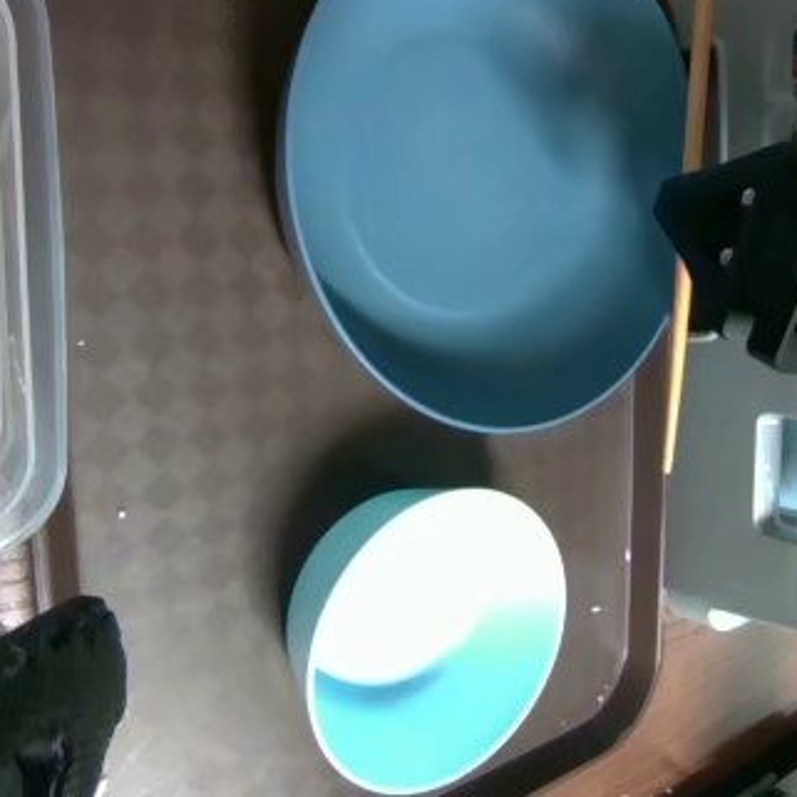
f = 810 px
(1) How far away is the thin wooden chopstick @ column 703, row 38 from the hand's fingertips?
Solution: 316 mm
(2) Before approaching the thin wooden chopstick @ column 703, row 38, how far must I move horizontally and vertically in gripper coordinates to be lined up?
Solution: right: 96 mm; up: 41 mm
